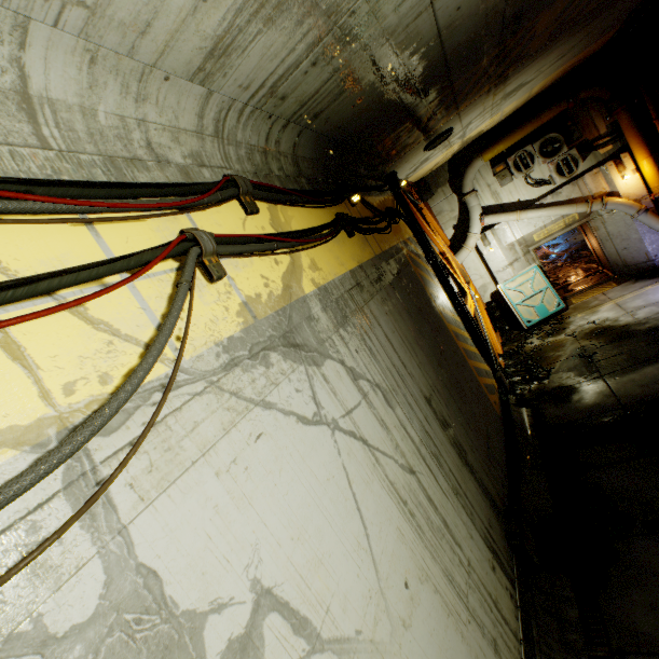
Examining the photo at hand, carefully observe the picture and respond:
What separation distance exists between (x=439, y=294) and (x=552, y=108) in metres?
8.43

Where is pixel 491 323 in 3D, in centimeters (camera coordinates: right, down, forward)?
(680, -28, 1441)

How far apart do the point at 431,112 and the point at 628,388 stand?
7.23 m

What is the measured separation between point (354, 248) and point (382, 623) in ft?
13.6

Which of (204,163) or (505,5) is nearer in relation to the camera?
(204,163)

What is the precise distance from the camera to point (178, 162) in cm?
273

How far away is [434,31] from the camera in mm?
3944

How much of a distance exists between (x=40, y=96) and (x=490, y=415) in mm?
7613

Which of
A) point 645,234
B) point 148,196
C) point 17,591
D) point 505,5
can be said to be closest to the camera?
point 17,591

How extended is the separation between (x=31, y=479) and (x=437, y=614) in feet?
10.2

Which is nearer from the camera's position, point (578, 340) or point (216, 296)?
point (216, 296)

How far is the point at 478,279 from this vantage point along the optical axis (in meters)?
14.3

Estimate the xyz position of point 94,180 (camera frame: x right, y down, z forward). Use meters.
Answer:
(-1.39, -0.88, 2.07)

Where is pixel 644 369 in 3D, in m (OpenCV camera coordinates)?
(7.18, 0.91, 7.76)

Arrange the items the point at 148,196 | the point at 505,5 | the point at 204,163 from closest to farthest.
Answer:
the point at 148,196 → the point at 204,163 → the point at 505,5

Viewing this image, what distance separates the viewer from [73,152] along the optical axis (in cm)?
203

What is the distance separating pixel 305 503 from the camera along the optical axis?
2.25 m

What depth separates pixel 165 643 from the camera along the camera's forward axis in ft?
4.54

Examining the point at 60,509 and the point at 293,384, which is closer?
the point at 60,509

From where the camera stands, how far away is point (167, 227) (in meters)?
2.36

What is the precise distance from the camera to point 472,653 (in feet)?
9.74

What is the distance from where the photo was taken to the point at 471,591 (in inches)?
134

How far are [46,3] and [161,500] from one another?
242 centimetres
